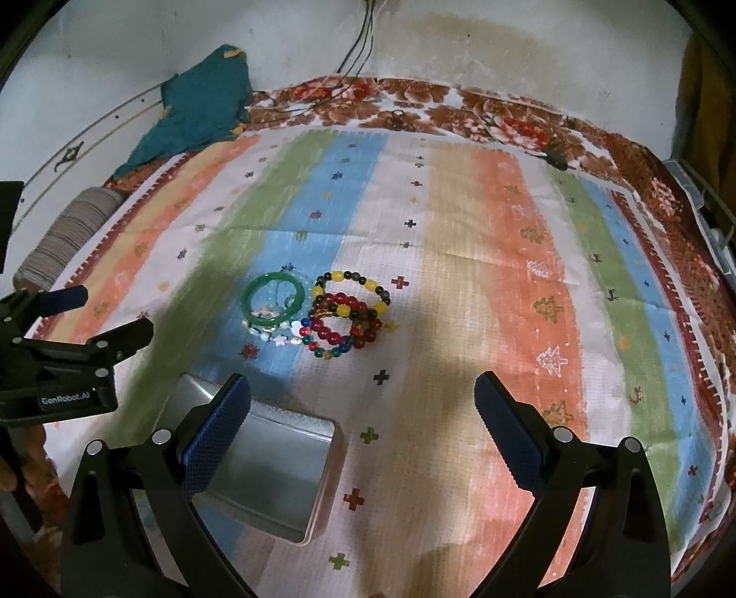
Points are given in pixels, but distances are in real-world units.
I'd like to know the distance between the spot at pixel (428,400) and the spot at pixel (498,182).
43.2 centimetres.
Range to the spot at pixel (498,182)?
46.4 centimetres.
Measure the straight-line distance from the spot at pixel (344,183) to the spot at pixel (217,296).
28.1 centimetres.
What's the straight distance from the spot at pixel (228,254) over to the spot at pixel (342,518)?
35.1 centimetres.
Does the spot at pixel (344,183) appear closer to the camera than the spot at pixel (217,296) in this picture?
No.
How far away from the viewer does the spot at pixel (342,518) sit?
17.8 centimetres.
Which of the two, the spot at pixel (474,514) or the spot at pixel (228,254), is further from the camera?
The spot at pixel (228,254).
Estimate how far from the lens the spot at pixel (428,400) is.
24.2 centimetres.
